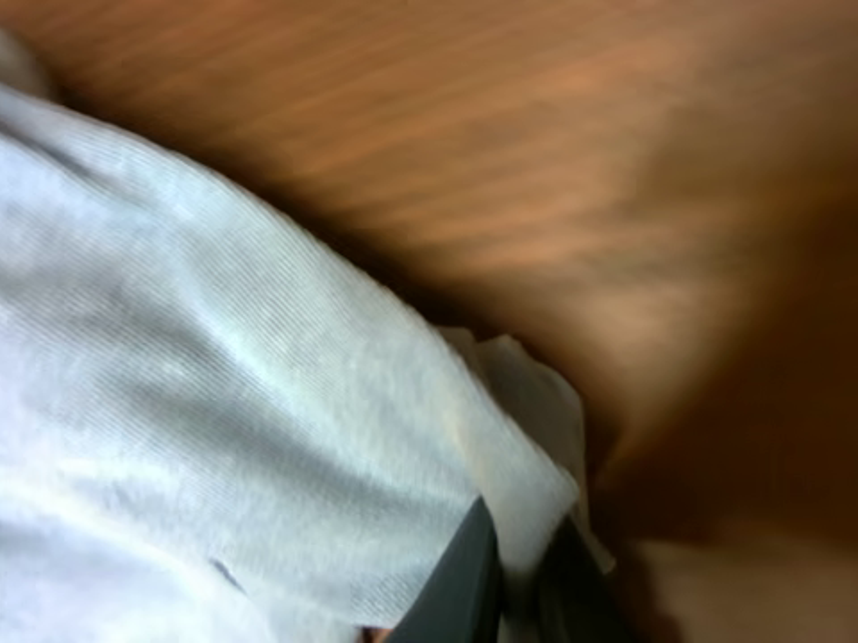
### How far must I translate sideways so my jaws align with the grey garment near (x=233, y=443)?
Left 5.4 centimeters.

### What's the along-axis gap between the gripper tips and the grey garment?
1.8 centimeters.

